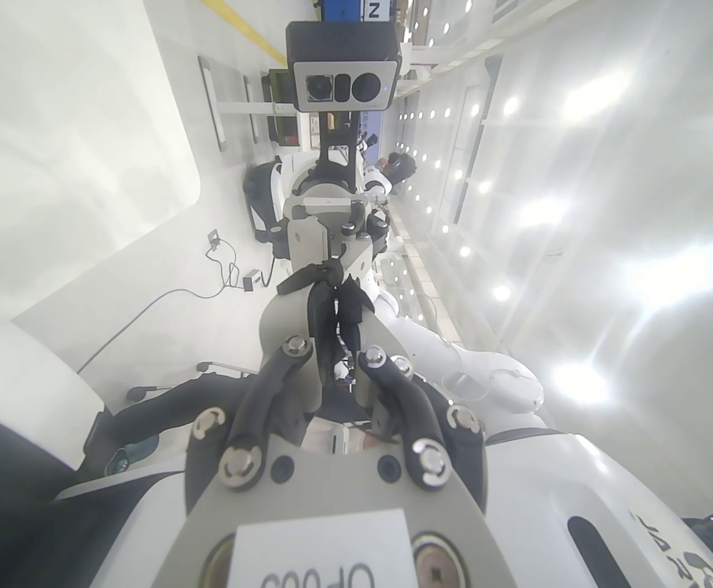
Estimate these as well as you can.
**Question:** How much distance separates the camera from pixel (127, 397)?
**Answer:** Depth: 111.6 cm.

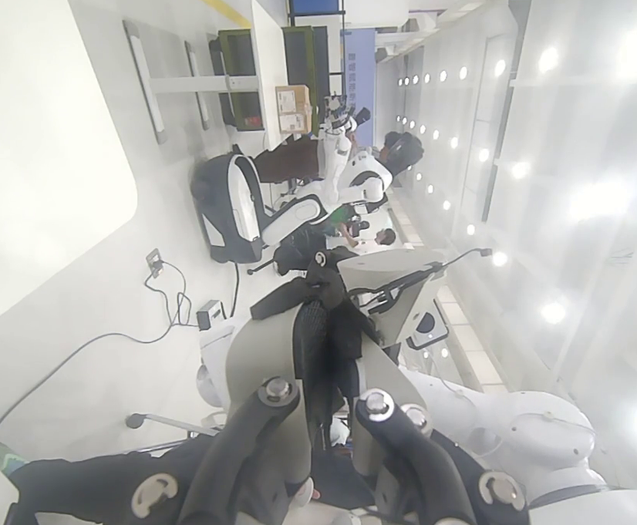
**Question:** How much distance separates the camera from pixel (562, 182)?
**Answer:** Depth: 407.9 cm.

